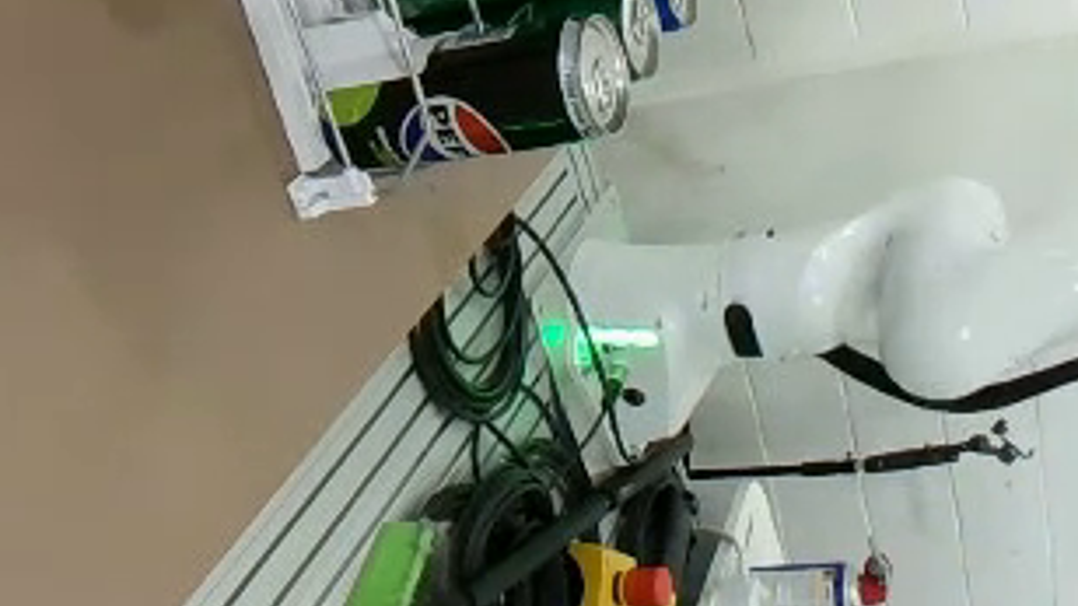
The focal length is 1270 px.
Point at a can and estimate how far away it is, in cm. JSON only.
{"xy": [547, 85], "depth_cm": 52.6}
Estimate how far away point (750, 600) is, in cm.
123.8
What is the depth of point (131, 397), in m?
0.458
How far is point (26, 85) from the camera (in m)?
0.428
